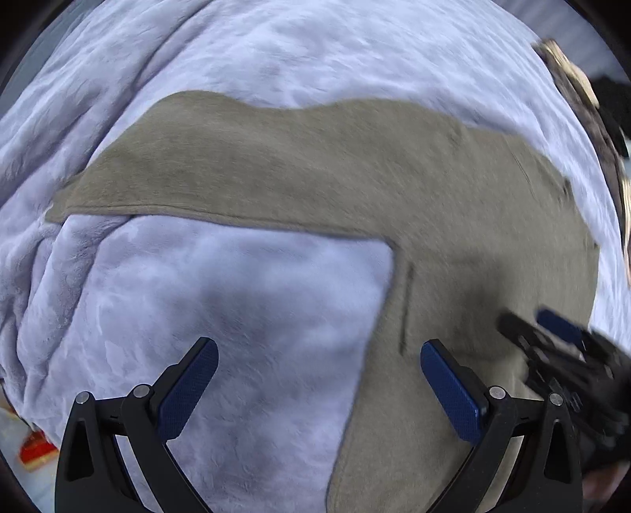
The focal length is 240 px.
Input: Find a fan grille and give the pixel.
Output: No fan grille in this image
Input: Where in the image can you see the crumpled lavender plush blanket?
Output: <245, 308>
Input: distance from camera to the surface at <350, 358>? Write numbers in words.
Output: One hundred eighty-two millimetres
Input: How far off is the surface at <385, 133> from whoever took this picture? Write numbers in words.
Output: One hundred eighty-eight millimetres
